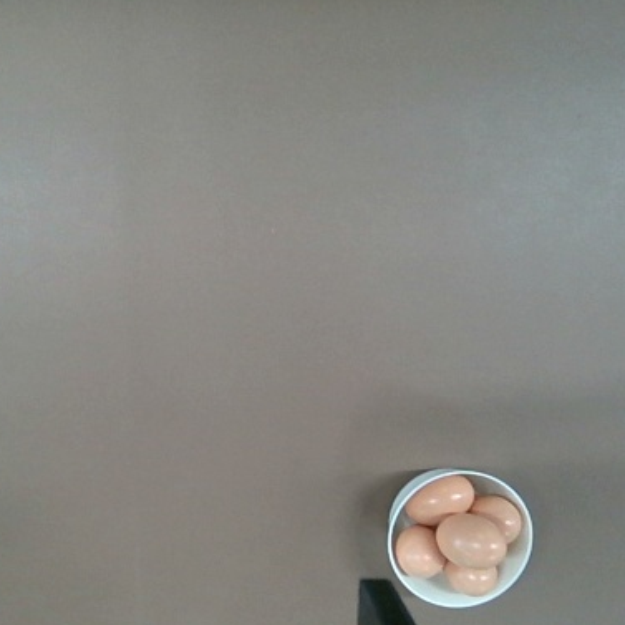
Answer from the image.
required jaw opening for the orange-brown egg at [418, 554] - 3 centimetres.
